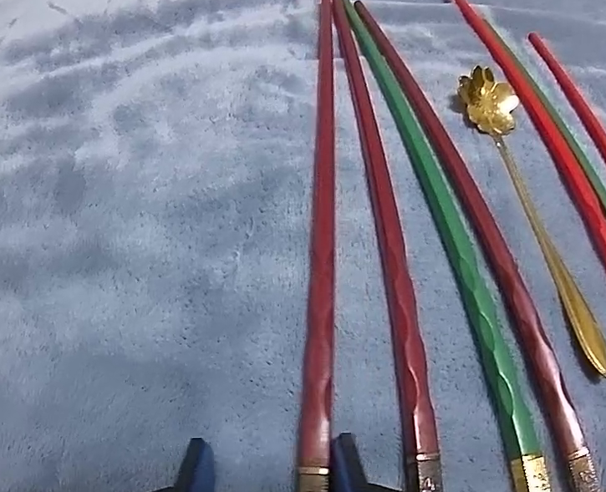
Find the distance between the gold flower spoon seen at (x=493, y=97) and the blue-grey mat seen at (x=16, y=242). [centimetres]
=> approx. 17.4 centimetres
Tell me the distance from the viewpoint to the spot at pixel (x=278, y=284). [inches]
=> approx. 5.5 inches
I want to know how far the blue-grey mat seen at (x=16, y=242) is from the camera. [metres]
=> approx. 0.139 metres
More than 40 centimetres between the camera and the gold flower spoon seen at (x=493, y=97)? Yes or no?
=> no
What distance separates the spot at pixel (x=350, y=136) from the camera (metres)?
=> approx. 0.173 metres
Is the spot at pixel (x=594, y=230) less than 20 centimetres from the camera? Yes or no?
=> yes
